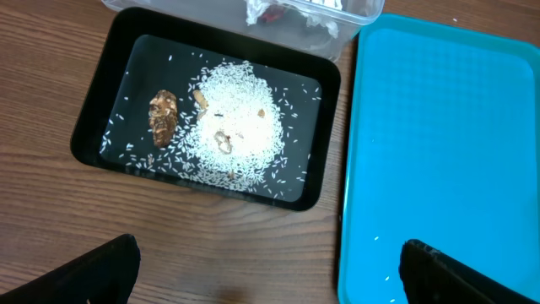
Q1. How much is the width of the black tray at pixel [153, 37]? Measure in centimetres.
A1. 18.9 centimetres

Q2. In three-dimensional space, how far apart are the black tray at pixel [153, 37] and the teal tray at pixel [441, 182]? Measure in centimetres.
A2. 42.4 centimetres

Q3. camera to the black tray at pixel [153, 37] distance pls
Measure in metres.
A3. 0.343 metres

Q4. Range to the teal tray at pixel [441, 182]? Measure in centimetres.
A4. 36.9 centimetres

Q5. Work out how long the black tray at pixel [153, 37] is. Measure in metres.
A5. 0.273 metres

